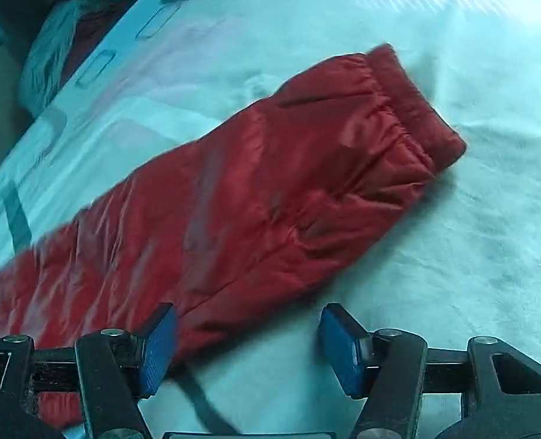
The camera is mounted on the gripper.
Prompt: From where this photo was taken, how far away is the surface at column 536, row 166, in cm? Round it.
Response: Roughly 12 centimetres from the viewpoint.

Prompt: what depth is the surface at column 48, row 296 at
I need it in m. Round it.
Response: Around 0.22 metres.

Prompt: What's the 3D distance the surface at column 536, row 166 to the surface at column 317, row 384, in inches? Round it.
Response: The distance is about 4 inches.

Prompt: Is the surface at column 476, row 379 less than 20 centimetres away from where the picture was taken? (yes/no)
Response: yes

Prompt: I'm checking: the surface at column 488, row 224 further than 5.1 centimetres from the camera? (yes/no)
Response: yes

